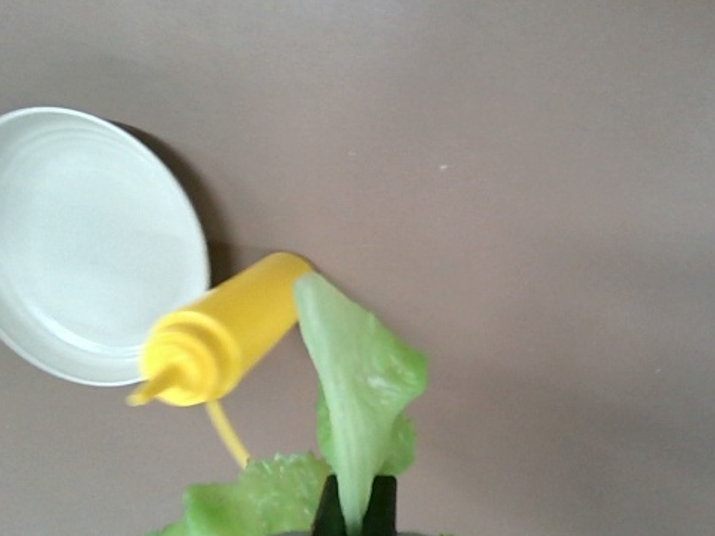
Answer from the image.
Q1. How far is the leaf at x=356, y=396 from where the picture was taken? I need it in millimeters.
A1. Approx. 160 mm

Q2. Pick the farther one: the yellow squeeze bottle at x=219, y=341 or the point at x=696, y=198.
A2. The point at x=696, y=198

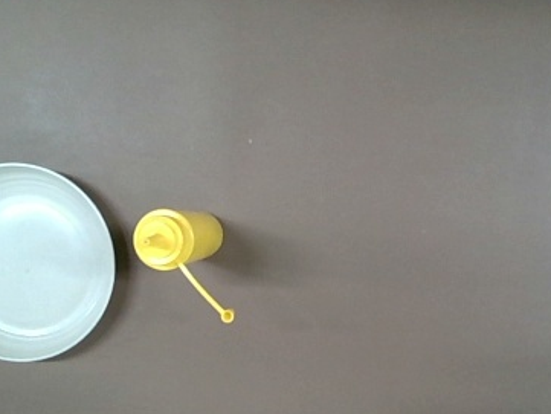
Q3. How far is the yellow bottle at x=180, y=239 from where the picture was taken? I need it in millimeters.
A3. Approx. 452 mm

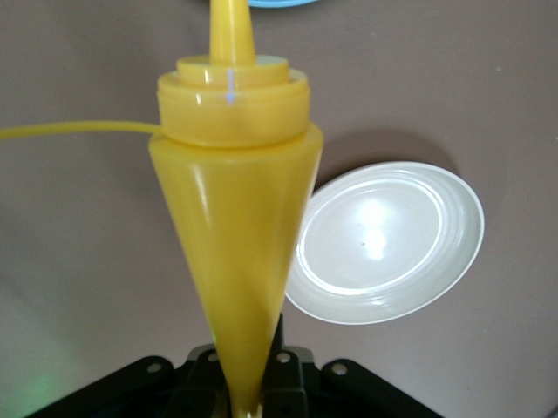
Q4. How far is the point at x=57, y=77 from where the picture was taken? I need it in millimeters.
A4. Approx. 236 mm

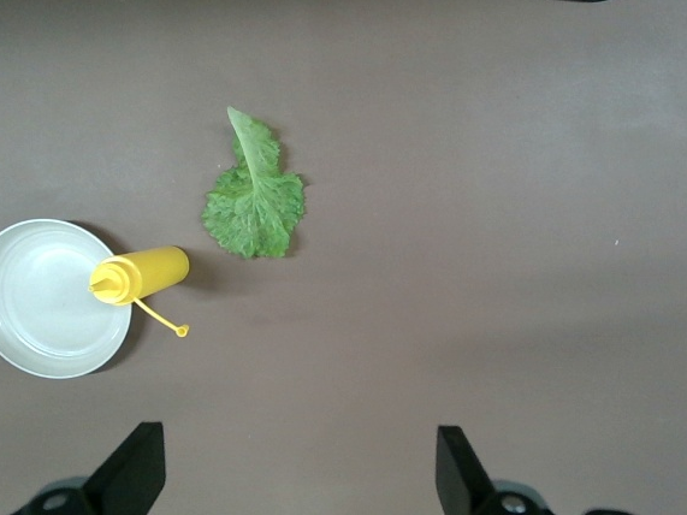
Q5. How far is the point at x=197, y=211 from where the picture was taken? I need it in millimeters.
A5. Approx. 561 mm

